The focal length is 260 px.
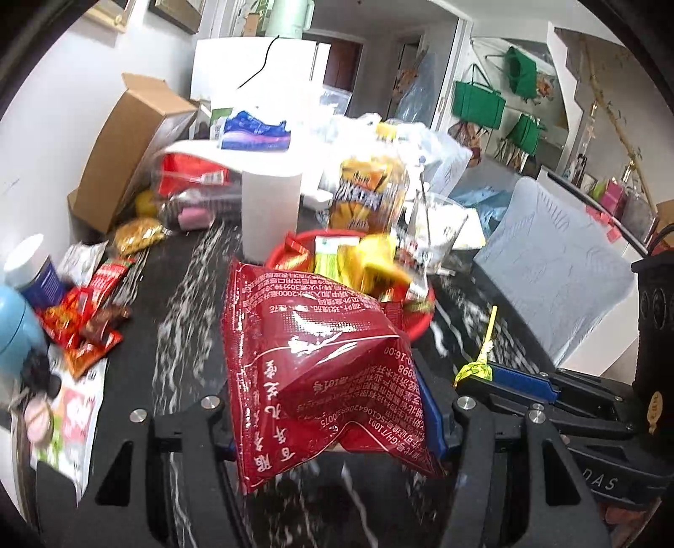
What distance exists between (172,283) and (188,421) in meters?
0.283

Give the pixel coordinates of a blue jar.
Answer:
(17,329)

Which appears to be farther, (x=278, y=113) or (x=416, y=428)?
(x=278, y=113)

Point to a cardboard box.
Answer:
[127, 156]

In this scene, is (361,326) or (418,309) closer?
(361,326)

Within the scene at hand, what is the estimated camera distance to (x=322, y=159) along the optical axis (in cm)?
48.5

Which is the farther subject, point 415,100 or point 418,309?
point 415,100

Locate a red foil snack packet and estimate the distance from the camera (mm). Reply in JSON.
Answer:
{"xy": [312, 358], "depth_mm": 75}

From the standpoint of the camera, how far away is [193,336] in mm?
239

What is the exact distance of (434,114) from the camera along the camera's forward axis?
1.549 metres

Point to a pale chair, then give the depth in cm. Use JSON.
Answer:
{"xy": [548, 274], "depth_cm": 49.1}

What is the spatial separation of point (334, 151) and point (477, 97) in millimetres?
1707

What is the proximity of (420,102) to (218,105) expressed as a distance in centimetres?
185.9

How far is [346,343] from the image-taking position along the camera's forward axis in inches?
3.12

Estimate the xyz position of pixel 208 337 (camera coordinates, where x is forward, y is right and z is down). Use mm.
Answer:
(243, -132, 54)

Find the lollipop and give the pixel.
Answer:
[474, 371]

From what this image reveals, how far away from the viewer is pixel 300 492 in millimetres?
152

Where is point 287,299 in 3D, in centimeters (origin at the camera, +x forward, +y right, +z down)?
(9.1, -1.7, 0.5)

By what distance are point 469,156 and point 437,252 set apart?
14.61 inches

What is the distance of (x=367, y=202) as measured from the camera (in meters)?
0.342

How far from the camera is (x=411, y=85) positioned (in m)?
1.649

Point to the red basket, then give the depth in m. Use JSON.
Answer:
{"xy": [415, 323], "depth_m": 0.237}

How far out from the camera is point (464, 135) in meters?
1.586
